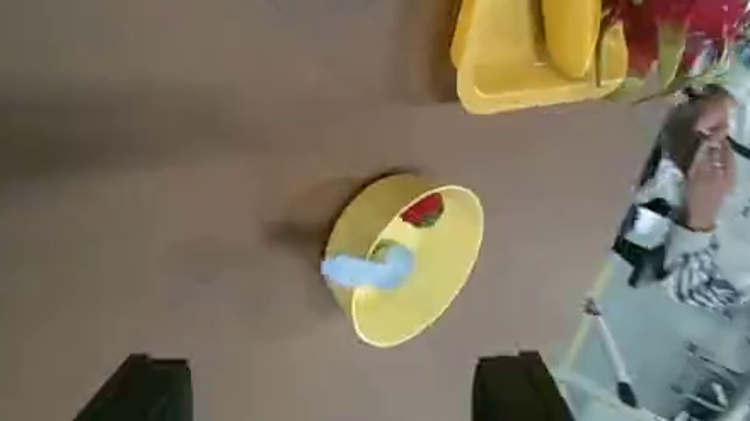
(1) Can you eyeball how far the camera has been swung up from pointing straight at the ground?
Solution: 52°.
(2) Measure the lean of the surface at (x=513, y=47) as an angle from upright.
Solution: 89°.
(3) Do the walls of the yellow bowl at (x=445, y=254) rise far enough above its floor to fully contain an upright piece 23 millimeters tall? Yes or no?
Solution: Yes.
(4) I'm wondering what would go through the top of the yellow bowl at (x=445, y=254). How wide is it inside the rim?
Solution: 109 millimeters.
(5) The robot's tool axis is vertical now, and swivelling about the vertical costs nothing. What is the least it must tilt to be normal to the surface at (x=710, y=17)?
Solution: 36°.
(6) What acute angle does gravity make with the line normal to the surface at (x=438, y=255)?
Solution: 53°.
